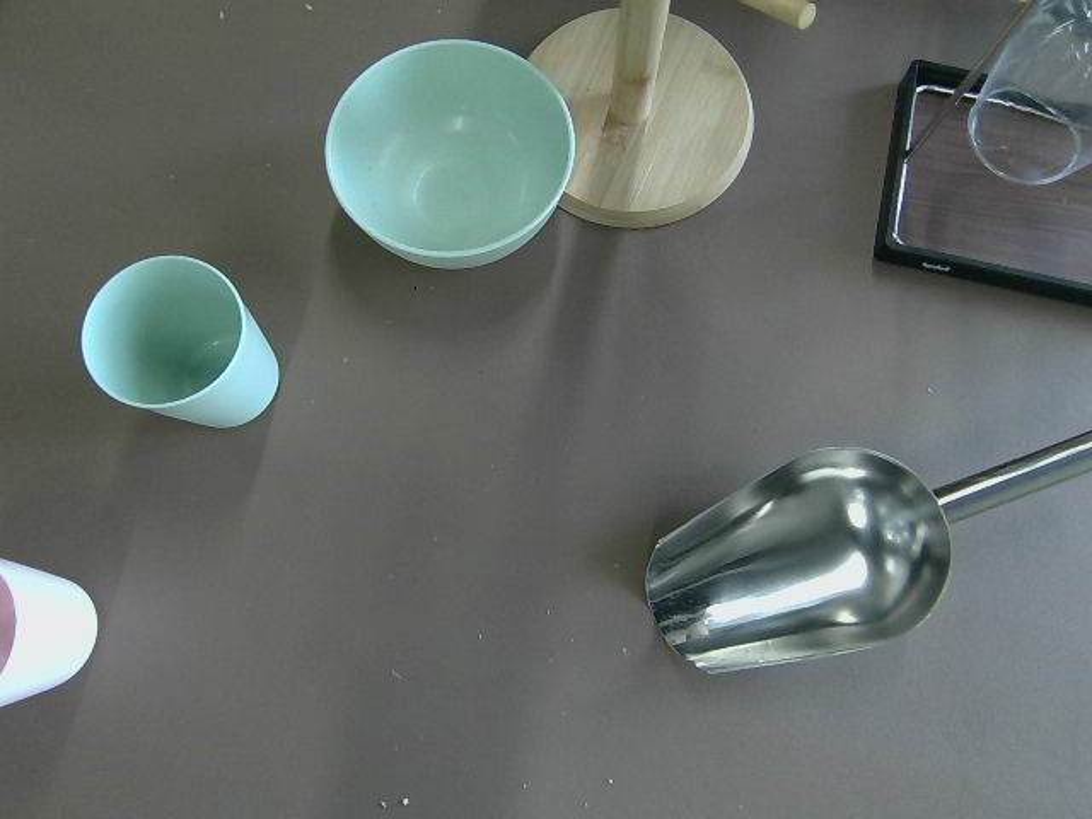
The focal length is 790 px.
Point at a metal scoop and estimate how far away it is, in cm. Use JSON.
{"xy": [824, 558], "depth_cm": 39.5}
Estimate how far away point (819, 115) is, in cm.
49.6
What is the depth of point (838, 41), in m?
0.511
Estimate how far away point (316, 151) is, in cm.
48.9
